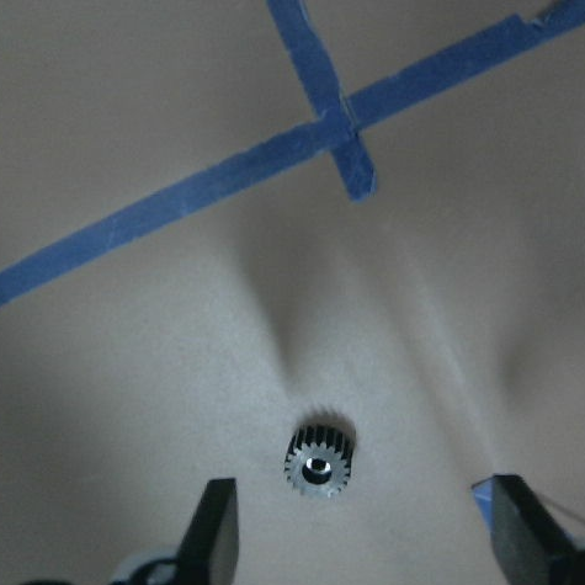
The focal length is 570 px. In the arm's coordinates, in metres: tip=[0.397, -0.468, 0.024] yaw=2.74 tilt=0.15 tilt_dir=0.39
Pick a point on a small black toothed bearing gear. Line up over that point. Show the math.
Small black toothed bearing gear: at (319, 450)
Going straight down, the gripper lands at: (365, 447)
Offset right in the picture: about -0.015 m
Offset up in the picture: about 0.004 m
Picture right, in the arm's axes = (cos(yaw), sin(yaw)) = (cos(2.74), sin(2.74)) = (-0.920, 0.391)
Picture up, in the arm's axes = (-sin(yaw), cos(yaw)) = (-0.391, -0.920)
Move = offset right * picture right + offset up * picture up = -0.015 * (-0.920, 0.391) + 0.004 * (-0.391, -0.920) = (0.012, -0.010) m
Goal = tip + move = (0.397, -0.468) + (0.012, -0.010) = (0.409, -0.478) m
Distance to move = sqrt(0.012^2 + (-0.010)^2) = 0.016 m
Lined up already (within 0.02 m)? 0.016 < 0.02, so yes
